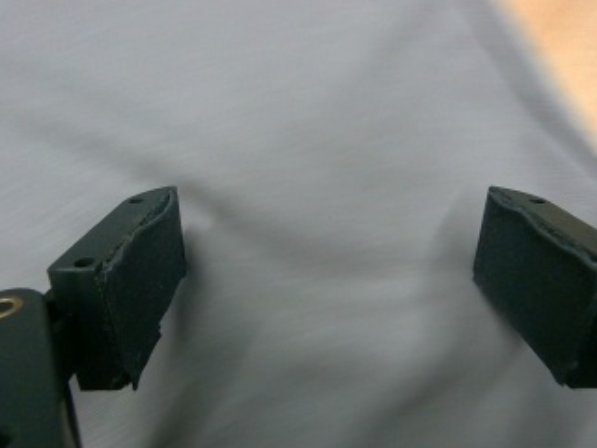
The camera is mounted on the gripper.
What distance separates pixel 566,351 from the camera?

0.079 m

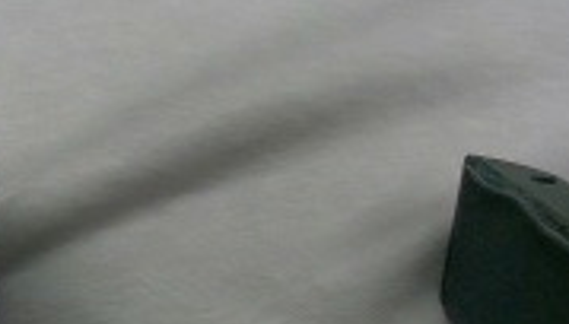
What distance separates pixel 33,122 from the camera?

0.139 m

